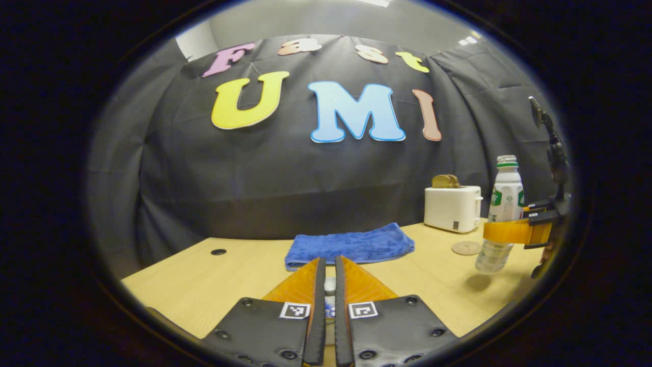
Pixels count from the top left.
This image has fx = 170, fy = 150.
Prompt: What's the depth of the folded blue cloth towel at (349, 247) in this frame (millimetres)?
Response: 420 millimetres

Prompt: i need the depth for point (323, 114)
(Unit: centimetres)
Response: 55.7 centimetres

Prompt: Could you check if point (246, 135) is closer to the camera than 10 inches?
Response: No

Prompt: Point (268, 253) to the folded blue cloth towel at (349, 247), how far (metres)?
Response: 0.258 metres

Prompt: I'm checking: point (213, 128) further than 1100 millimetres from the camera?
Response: No

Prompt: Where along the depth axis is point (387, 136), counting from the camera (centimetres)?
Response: 57.4 centimetres

